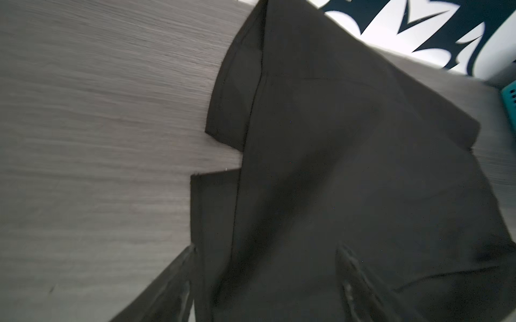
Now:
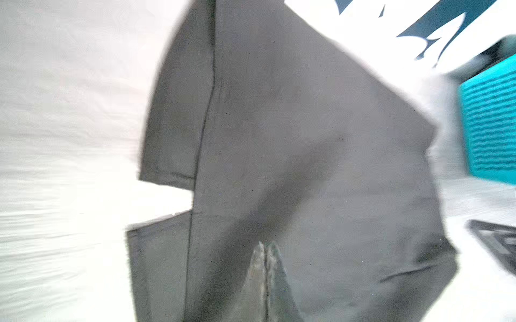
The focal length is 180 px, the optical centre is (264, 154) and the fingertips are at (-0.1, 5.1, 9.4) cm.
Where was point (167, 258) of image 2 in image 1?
[219, 203]
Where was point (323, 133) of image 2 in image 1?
[354, 116]
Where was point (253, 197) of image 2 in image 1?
[292, 161]
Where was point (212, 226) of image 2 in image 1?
[256, 183]
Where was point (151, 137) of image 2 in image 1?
[214, 108]
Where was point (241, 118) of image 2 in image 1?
[282, 98]
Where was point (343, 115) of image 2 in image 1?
[374, 100]
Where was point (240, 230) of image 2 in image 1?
[279, 188]
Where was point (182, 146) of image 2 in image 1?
[236, 118]
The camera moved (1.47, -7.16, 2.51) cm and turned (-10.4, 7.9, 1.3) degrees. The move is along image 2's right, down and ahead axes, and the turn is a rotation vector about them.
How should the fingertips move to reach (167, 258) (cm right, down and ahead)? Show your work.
Same point in image 1: (219, 203)
Lens distortion: small
Without the rotation = (219, 203) rotated by (10.4, -7.9, -1.3) degrees = (194, 172)
Disparity in y = 172 - 258 = -86 px
Pixels from centre = 172 - 154 = 18 px
Depth = (focal length · move down - pixels from centre · move ahead) / disparity = (180 · (-7.16) - 18 · 2.51) / (-86) = (-1288.8 - 45.18) / (-86) = -1333.98 / (-86) = 15.5 cm
Right of the camera ≈ -8.3 cm
Down from the camera ≈ 8.3 cm
From the fingertips = (right, down, depth) - fingertips = (-8.3, 8.3, 15.5) - (-0.1, 5.1, 9.4) = (-8.2, 3.2, 6.1) cm
Between the fingers? no
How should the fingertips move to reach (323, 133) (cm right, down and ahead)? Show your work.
Same point in image 1: (354, 116)
Lens distortion: small
Without the rotation = (354, 116) rotated by (10.4, -7.9, -1.3) degrees = (328, 82)
Disparity in y = 82 - 133 = -51 px
Pixels from centre = 82 - 154 = -72 px
Depth = (focal length · move down - pixels from centre · move ahead) / disparity = (180 · (-7.16) - (-72) · 2.51) / (-51) = (-1288.8 - (-180.72)) / (-51) = -1108.08 / (-51) = 21.7 cm
Right of the camera ≈ 7.2 cm
Down from the camera ≈ -2.4 cm
From the fingertips = (right, down, depth) - fingertips = (7.2, -2.4, 21.7) - (-0.1, 5.1, 9.4) = (7.3, -7.5, 12.3) cm
Between the fingers? no
